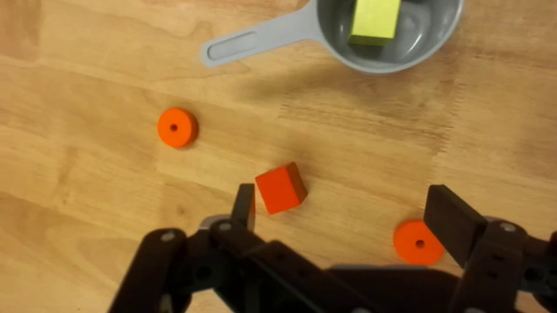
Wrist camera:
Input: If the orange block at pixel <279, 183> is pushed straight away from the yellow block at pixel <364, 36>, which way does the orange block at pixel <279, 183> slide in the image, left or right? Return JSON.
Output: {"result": "left"}
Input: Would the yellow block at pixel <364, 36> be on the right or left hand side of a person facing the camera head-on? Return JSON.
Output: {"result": "left"}
